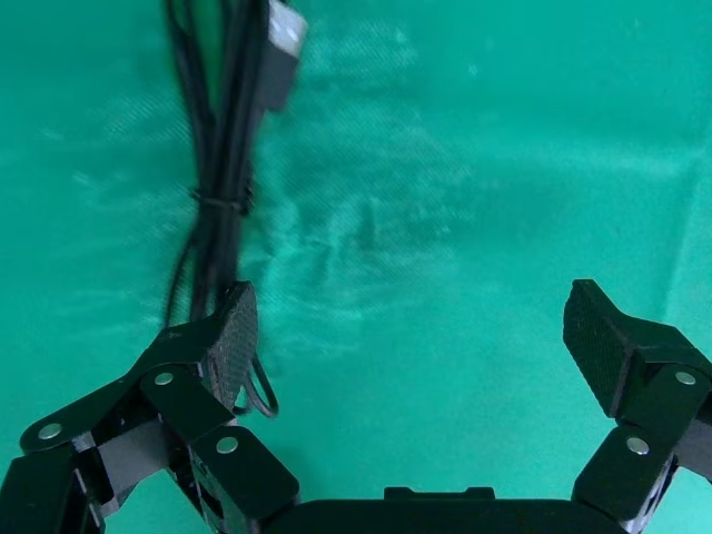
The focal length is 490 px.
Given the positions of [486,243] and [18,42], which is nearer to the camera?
[18,42]

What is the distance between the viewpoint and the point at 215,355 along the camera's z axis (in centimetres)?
11.4

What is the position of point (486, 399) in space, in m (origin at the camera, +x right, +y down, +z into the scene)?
(0.060, 0.061, 0.218)

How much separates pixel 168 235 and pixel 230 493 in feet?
0.380

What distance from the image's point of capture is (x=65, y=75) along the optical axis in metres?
0.151

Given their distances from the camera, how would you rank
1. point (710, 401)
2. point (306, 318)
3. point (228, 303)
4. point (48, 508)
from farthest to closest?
point (306, 318) > point (228, 303) > point (710, 401) > point (48, 508)

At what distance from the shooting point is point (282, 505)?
70 mm

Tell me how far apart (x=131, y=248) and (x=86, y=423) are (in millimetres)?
88

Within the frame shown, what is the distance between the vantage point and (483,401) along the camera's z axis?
0.218 m

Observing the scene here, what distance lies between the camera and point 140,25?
152 mm

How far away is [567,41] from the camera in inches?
7.16

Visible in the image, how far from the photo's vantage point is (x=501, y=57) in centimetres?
17.8

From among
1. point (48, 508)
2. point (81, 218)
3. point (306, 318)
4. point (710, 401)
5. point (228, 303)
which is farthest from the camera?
point (306, 318)

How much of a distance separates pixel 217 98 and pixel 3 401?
0.127 m

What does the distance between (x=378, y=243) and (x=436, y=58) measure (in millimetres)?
70

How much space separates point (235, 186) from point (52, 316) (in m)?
0.077

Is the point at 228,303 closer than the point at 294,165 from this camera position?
Yes

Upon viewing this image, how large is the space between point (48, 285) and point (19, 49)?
0.237 feet

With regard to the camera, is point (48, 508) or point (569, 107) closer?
point (48, 508)

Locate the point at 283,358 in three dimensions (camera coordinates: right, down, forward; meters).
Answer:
(-0.028, 0.036, 0.190)

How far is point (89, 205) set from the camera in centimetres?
16.2

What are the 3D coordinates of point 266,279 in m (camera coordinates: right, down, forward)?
(-0.033, 0.005, 0.181)

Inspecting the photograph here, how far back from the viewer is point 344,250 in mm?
184
